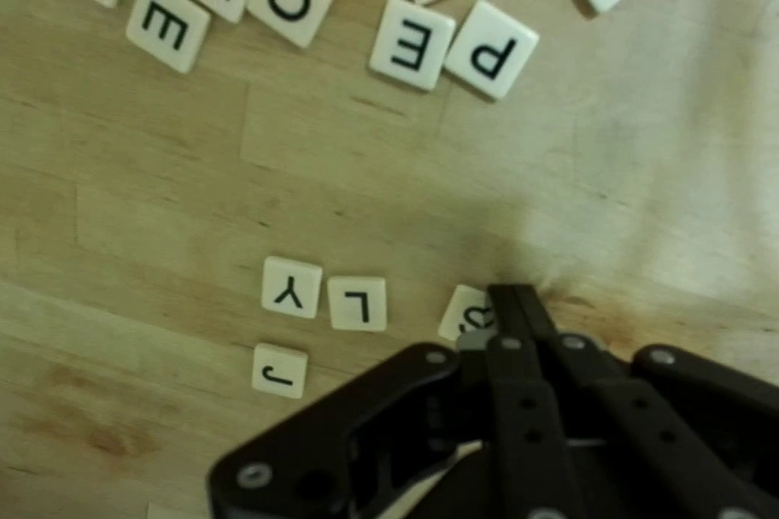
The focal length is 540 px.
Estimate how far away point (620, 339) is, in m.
0.176
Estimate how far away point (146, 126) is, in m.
0.163
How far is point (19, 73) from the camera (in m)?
0.161
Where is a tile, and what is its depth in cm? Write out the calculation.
Position in the image: (496, 42)
Edges: (459, 31), (521, 68)
Size in the image = √((521 - 459)² + (68 - 31)²) = 72 px
Real size ≈ 1.9 cm
Depth = focal length · real size / size in the image = 540 · 1.9 / 72 = 14.2 cm
